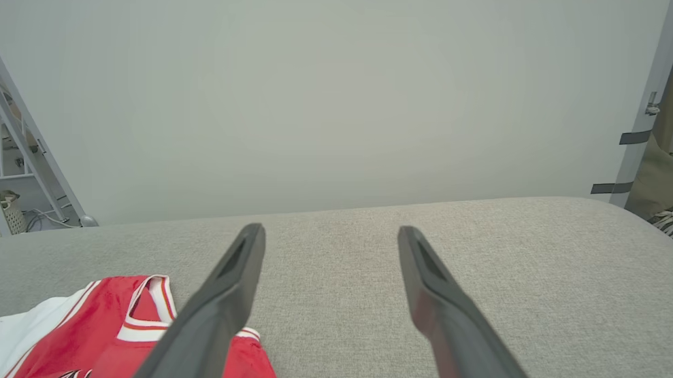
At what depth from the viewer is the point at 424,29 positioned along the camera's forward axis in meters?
0.523

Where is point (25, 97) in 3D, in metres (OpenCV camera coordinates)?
(-0.678, -0.201, 0.685)

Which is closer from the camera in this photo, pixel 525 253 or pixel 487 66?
pixel 525 253

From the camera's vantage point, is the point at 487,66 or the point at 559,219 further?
the point at 487,66

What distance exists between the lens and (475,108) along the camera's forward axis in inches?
22.42

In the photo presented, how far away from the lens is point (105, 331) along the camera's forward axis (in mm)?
291

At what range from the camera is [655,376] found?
23.0 centimetres

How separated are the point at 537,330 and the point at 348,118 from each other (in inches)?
17.18

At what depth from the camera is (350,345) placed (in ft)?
0.885

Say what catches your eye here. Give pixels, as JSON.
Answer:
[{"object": "garment", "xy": [109, 361]}]

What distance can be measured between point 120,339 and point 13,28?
71.7 cm

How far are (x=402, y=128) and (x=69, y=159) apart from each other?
0.761 metres

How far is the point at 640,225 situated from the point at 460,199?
27.9 cm

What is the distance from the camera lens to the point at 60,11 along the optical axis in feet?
1.900

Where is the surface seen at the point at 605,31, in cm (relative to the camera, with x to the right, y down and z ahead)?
(38.8, -22.7, 49.5)

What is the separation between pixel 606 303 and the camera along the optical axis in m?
0.292

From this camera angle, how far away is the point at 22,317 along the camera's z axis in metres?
0.331

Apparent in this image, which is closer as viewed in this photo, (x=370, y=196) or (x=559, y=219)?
(x=559, y=219)
